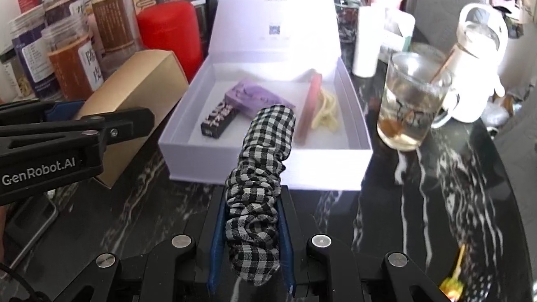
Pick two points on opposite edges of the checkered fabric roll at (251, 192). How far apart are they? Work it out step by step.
Physical span: about 2.3 cm
Edge pixels: (227, 190), (278, 196)
Apparent span = sqrt((278 - 227)^2 + (196 - 190)^2) = 51 px
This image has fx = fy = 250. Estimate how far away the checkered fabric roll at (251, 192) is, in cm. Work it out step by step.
Depth = focal length * physical span / apparent span = 250 * 2.3 / 51 = 11.3 cm
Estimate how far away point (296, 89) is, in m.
0.41
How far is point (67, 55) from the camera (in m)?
0.22
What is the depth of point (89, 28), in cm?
28.8
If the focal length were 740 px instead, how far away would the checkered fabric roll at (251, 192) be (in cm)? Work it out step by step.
Depth = focal length * physical span / apparent span = 740 * 2.3 / 51 = 33.4 cm
